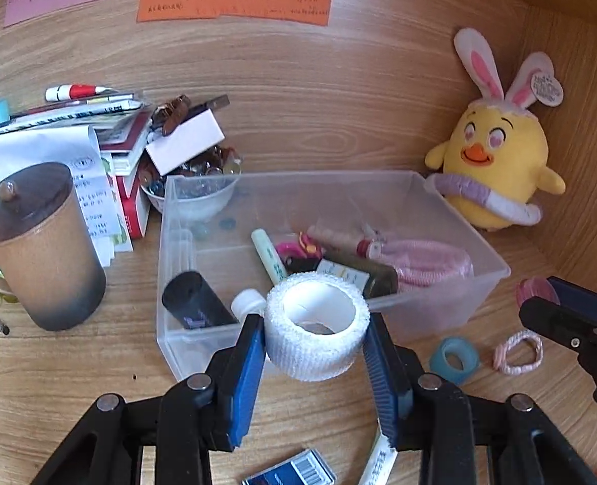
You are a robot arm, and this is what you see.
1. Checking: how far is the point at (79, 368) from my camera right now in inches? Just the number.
7.2
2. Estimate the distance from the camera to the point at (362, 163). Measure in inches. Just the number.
16.9
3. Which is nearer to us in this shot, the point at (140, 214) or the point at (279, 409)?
point at (279, 409)
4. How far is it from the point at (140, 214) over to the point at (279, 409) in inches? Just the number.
8.6
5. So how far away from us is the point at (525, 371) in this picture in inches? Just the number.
8.5
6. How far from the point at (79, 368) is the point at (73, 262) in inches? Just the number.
3.2
